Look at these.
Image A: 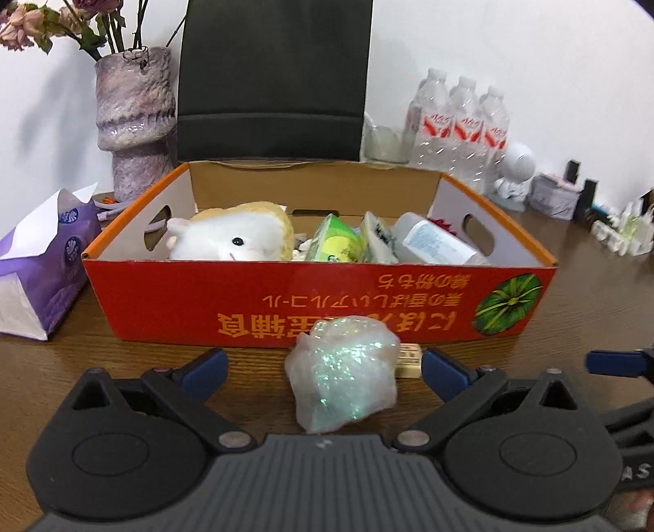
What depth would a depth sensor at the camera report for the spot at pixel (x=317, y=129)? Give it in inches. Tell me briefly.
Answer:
Estimated at 14.5in.
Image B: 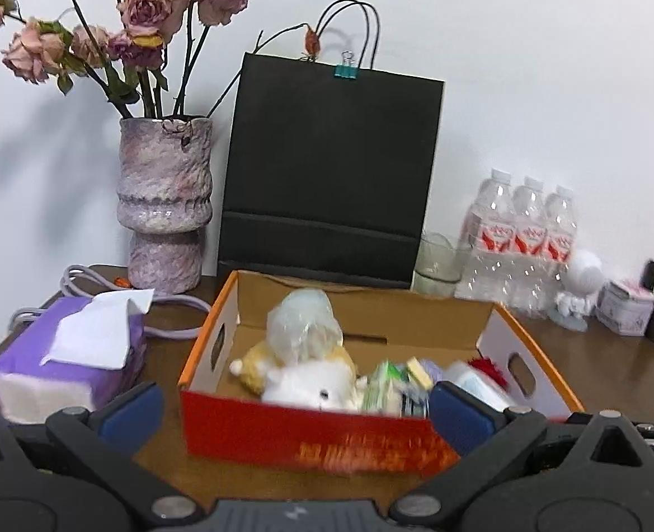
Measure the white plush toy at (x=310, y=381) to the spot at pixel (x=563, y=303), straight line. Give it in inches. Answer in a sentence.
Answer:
It's about 21.8in.
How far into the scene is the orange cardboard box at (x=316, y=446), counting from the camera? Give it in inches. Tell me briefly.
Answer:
11.0in from the camera.
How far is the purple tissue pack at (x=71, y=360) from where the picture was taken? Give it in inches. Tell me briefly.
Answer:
Depth: 10.4in.
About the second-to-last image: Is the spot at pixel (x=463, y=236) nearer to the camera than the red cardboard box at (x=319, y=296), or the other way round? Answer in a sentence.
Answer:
It's the red cardboard box at (x=319, y=296).
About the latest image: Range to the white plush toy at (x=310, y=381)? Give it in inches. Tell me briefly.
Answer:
Roughly 11.2in from the viewpoint.
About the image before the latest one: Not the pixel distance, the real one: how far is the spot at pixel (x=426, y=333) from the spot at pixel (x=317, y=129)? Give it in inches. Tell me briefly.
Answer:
Best guess: 11.7in.
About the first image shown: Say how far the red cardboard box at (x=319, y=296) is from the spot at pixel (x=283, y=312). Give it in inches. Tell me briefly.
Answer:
Straight line: 0.9in.
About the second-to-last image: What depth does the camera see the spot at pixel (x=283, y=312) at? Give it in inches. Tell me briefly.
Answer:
Close to 6.8in.
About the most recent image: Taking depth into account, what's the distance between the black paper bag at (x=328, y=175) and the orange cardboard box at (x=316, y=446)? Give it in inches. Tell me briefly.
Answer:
Approximately 12.7in.
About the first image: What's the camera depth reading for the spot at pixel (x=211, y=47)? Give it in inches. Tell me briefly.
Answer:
Around 11.5in.
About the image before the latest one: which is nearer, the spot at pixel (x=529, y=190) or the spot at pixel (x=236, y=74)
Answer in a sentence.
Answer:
That would be the spot at pixel (x=236, y=74).
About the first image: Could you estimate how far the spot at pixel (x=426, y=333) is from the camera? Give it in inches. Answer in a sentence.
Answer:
It's 7.7in away.
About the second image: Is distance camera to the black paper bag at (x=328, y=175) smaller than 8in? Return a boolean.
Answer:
false
